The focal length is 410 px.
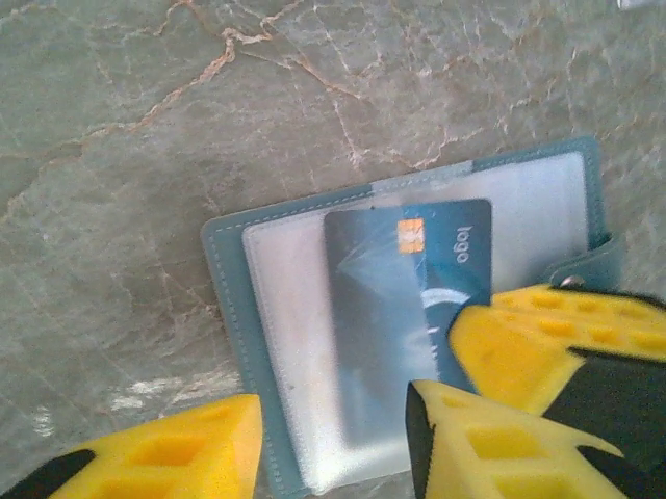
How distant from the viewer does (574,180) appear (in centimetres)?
17.2

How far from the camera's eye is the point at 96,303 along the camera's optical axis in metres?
0.123

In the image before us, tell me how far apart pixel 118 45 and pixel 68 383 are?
3.98 inches

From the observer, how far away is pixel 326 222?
5.51 inches

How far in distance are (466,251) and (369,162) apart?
4.5 cm

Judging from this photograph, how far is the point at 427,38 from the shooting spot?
144 mm

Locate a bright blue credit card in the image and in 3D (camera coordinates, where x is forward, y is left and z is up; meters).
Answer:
(384,312), at (0.139, -0.019, -0.021)

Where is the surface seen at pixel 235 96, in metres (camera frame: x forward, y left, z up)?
(0.127, 0.029, 0.048)

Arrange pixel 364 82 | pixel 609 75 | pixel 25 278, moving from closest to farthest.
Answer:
pixel 25 278, pixel 364 82, pixel 609 75

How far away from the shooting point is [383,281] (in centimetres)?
13.7

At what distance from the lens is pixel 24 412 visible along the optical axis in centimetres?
12.1

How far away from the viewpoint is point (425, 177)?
151 millimetres

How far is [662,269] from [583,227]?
2.27 inches

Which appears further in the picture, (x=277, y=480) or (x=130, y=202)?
(x=277, y=480)

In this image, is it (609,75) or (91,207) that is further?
(609,75)

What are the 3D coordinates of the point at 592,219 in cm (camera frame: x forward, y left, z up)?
(17.9, -11.7, 1.4)

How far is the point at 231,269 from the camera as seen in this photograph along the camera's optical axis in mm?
134

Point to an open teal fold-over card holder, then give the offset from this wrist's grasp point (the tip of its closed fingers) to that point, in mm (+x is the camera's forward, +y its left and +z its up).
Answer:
(224, 270), offset (39, 35, 28)

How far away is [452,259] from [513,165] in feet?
0.187
